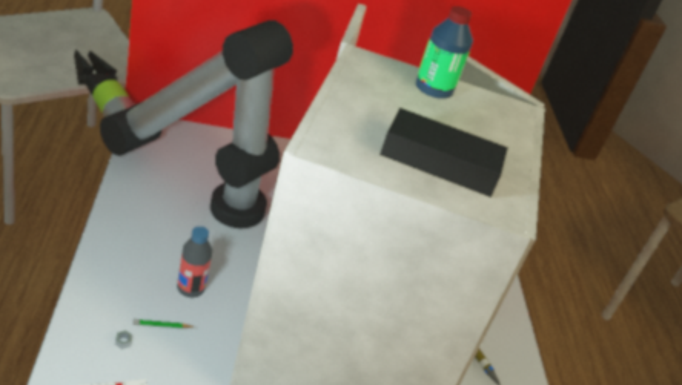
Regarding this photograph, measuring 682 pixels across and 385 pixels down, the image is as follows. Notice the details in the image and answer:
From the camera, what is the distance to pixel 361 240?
3.300 ft

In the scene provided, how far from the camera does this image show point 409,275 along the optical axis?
1.020 metres

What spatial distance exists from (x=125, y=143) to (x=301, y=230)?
67.1 centimetres

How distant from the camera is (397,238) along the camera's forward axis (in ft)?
3.246

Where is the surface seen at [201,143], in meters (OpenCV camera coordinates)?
(-0.315, -0.110, 1.734)

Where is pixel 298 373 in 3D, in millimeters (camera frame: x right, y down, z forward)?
(-65, 271, 1192)

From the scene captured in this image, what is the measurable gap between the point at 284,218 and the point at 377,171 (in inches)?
5.55

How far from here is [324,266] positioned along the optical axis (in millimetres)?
1049

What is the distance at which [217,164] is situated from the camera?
1.499 meters

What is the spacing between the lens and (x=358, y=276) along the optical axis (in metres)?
1.045

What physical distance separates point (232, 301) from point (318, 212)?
0.481 meters

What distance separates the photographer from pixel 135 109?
1.545 meters

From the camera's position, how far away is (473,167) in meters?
0.965

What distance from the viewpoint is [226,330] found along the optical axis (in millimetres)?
1363

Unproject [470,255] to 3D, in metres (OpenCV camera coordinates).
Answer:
(0.159, 0.077, 0.975)
